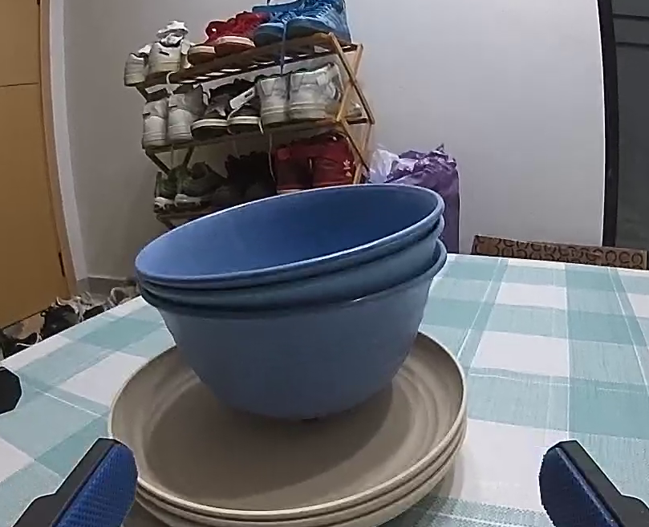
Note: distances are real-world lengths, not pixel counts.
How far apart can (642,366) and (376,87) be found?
1205 mm

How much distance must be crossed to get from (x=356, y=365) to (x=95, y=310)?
5.241 ft

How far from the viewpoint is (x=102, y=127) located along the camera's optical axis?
193.4 centimetres

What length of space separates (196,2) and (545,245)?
4.666 feet

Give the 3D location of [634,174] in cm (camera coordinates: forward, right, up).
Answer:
(165.5, 122.0, 38.0)

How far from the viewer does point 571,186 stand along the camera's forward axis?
119.7 centimetres

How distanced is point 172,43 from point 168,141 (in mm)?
305

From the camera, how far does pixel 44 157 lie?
194.2cm

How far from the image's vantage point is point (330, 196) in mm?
337

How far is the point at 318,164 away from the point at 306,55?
0.292 m

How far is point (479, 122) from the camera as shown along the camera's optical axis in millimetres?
1263

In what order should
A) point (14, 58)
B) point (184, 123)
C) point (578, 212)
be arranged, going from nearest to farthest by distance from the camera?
point (578, 212) < point (184, 123) < point (14, 58)

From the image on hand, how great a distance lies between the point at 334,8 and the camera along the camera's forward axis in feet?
3.962

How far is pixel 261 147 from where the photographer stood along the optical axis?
1455 millimetres

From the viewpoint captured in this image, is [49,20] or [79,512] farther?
[49,20]

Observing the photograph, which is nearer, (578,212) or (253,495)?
(253,495)

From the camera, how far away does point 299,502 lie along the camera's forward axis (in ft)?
0.666

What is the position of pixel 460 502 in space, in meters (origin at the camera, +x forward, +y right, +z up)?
(0.214, 0.067, -0.116)

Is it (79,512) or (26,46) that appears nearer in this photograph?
(79,512)

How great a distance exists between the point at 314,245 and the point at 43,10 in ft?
7.462

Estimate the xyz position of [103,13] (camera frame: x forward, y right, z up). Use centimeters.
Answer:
(177.5, -94.9, 109.9)

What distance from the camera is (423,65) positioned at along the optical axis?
1288mm

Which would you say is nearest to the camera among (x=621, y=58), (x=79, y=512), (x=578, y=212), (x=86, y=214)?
(x=79, y=512)
